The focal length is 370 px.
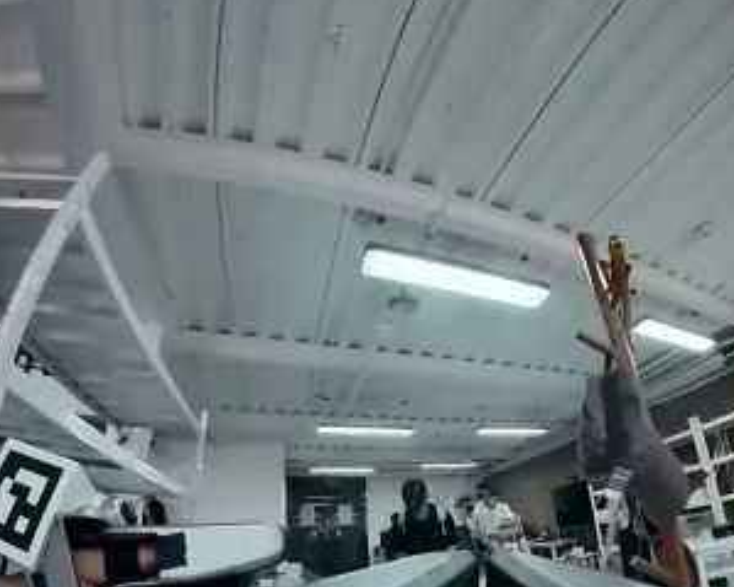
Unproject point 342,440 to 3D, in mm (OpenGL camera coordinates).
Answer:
(-394, -1929, -4816)

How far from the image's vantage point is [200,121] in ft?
6.144

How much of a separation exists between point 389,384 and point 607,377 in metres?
3.701

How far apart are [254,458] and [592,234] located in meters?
5.379

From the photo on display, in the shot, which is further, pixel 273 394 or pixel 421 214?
pixel 273 394

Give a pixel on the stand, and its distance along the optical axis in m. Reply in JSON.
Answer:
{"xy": [610, 303], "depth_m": 0.613}

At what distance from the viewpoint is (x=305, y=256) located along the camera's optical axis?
8.708 ft

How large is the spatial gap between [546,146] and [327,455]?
4.613 m

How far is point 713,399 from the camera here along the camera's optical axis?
3.001 metres

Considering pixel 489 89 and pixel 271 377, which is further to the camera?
pixel 271 377

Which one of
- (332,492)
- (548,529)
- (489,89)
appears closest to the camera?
(489,89)

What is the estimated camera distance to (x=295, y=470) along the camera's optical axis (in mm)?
5226

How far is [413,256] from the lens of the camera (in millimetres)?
2045

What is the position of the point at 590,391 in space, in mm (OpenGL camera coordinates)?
(364, -155, -520)

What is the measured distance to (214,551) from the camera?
17.8 cm

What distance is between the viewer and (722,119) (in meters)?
1.349

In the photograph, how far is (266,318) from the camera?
10.792ft

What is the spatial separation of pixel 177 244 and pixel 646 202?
3.039 metres
